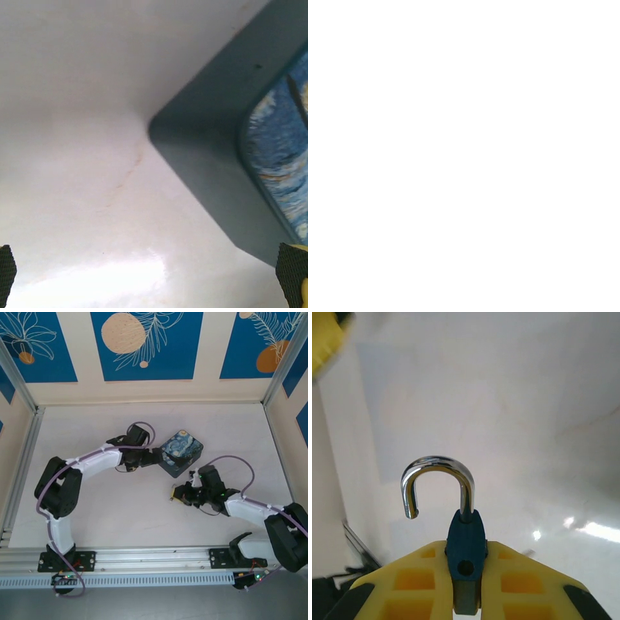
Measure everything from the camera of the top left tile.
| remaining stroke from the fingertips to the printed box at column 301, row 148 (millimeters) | 21 |
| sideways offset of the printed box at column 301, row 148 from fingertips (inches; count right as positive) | 2.3 |
